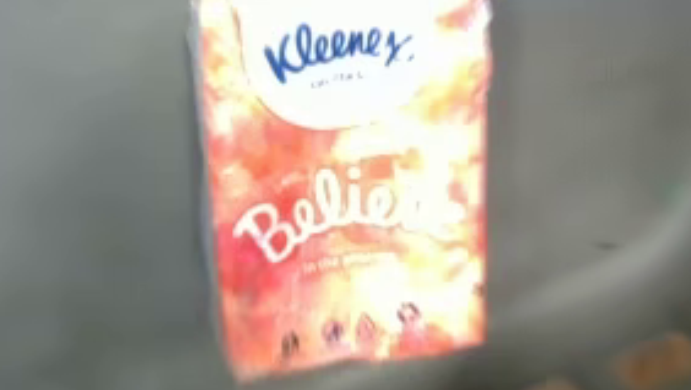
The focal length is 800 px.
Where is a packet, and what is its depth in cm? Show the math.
Position in the image: (336, 60)
Endpoints: (206, 180), (483, 160)
Span in the image = √((483 − 206)² + (180 − 160)²) = 278 px
Real span ≈ 5.5 cm
Depth = focal length × real span ÷ span in the image = 800 × 5.5 ÷ 278 = 15.8 cm
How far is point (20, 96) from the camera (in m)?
0.154
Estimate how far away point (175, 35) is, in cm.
15.9
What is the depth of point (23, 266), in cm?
16.0
